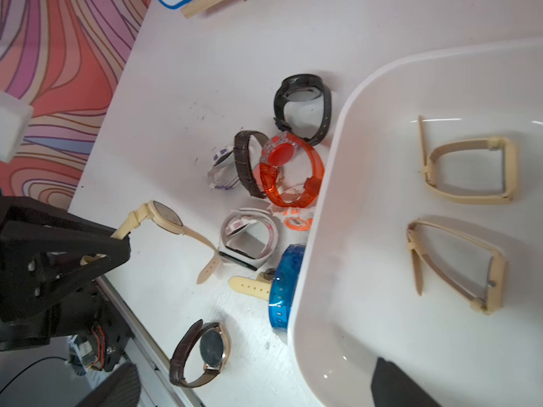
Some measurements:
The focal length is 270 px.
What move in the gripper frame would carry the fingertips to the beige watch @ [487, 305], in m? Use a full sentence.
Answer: In the end effector's own frame, reaching the beige watch @ [487, 305] takes a move of 0.154 metres to the right, 0.039 metres down and 0.078 metres forward.
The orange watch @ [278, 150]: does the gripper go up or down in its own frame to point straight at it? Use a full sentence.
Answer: In gripper coordinates, pointing straight at the orange watch @ [278, 150] requires the gripper to move up.
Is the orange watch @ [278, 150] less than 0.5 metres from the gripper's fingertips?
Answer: yes
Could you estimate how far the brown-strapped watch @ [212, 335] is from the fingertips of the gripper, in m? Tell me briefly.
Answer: Distance from the fingertips to the brown-strapped watch @ [212, 335]: 0.230 metres.
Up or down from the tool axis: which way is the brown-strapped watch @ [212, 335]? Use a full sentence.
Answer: To aim directly at the brown-strapped watch @ [212, 335], the end effector must shift, in its own frame, down.
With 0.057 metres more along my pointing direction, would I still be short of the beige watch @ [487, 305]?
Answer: yes
